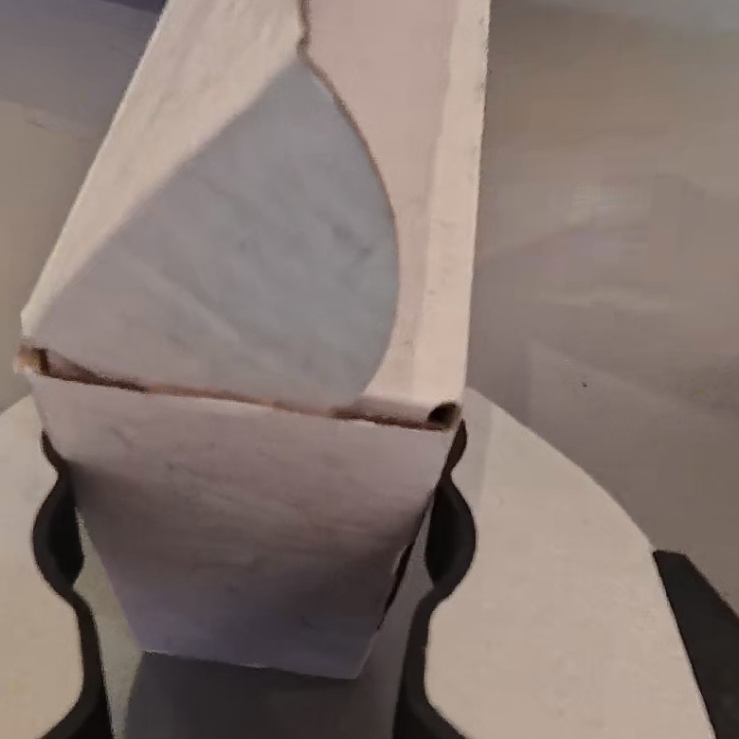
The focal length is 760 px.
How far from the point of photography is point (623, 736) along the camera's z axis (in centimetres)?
6.9

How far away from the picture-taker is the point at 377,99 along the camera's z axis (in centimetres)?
12.1

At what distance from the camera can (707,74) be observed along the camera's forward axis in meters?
0.341

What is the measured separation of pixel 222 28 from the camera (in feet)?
0.335

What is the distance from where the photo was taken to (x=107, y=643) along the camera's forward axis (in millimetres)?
164
